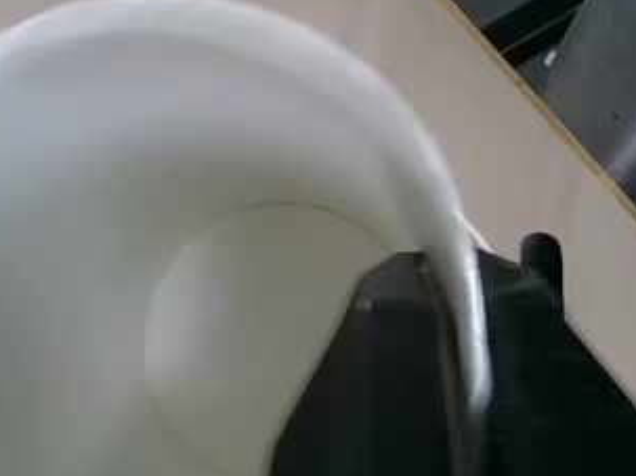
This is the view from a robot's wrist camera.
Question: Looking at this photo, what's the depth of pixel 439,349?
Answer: 7cm

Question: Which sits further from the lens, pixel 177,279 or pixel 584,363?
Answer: pixel 177,279

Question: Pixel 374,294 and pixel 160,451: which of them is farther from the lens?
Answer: pixel 160,451

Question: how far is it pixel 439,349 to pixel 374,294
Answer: 1cm

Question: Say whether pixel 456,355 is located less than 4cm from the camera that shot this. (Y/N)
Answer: N

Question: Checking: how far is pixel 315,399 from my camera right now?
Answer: 7cm

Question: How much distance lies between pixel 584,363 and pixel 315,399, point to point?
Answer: 2cm

